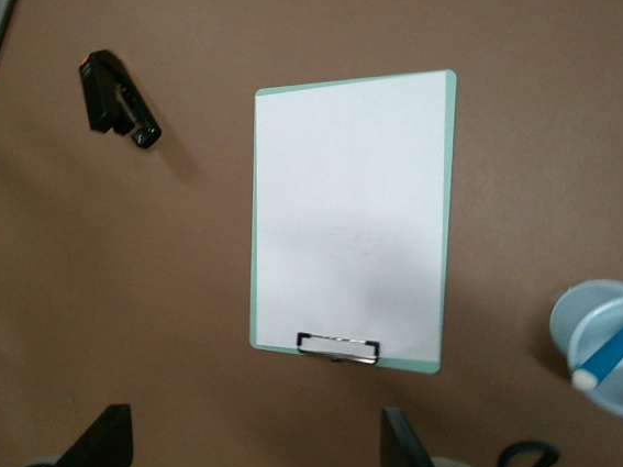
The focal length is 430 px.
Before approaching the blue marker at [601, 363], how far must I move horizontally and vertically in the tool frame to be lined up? 243 millimeters to the right, then 31 millimeters down.
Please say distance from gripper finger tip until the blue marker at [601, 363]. Roughly 283 millimeters.
